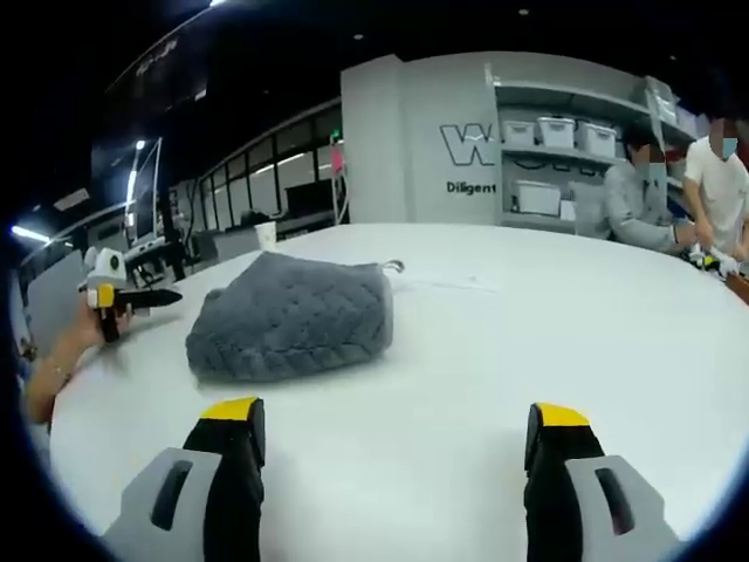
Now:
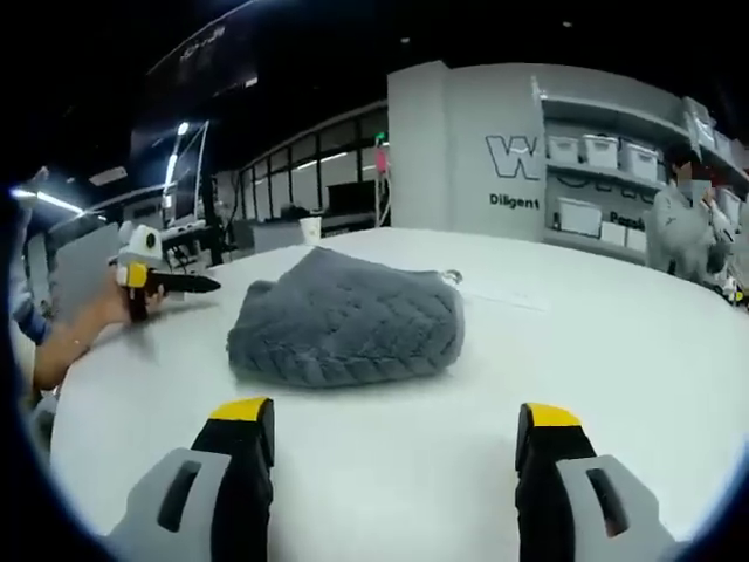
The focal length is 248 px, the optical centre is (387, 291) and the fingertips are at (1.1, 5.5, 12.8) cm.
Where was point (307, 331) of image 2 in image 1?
[251, 329]
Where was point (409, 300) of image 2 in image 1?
[340, 292]
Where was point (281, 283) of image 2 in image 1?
[231, 289]
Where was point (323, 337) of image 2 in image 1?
[266, 334]
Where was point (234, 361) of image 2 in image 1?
[193, 364]
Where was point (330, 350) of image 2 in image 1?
[272, 345]
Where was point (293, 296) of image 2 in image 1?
[240, 299]
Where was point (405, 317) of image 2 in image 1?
[335, 308]
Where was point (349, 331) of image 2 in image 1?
[288, 326]
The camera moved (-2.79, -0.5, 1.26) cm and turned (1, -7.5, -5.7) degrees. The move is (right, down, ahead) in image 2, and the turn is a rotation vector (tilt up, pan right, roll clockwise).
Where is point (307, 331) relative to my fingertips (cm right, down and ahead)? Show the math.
In image 1: (251, 329)
Lens distortion: too large to triangulate
Depth by eye ≈ 17.0 cm
Right of the camera ≈ -5.8 cm
Down from the camera ≈ 2.9 cm
From the fingertips = (right, down, depth) − fingertips = (-5.8, 2.9, 17.0) − (1.1, 5.5, 12.8) = (-6.9, -2.6, 4.2) cm
Would closing now pinch that exact spot? no
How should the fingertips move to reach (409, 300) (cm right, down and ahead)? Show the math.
In image 1: (340, 292)
Lens distortion: small
With the camera's turn undone = (340, 292) rotated by (-1, 7.5, 5.7) degrees = (373, 293)
Disparity in x = 373 − 409 = -36 px
Pixels from centre = 373 − 387 = -14 px
Depth = (focal length × move right − pixels from centre × move ahead) ÷ disparity = (248 × (-2.79) − (-14) × 1.26) ÷ (-36) = (-691.92 − (-17.64)) ÷ (-36) = -674.28 ÷ (-36) = 18.7 cm
Right of the camera = (x − centre x) × depth ÷ focal length = (409 − 387) × 18.7 ÷ 248 = 1.7 cm
Down from the camera = (y − centre y) × depth ÷ focal length = (300 − 291) × 18.7 ÷ 248 = 0.7 cm
From the fingertips = (right, down, depth) − fingertips = (1.7, 0.7, 18.7) − (1.1, 5.5, 12.8) = (0.6, -4.8, 5.9) cm
Would closing now pinch that exact spot? no
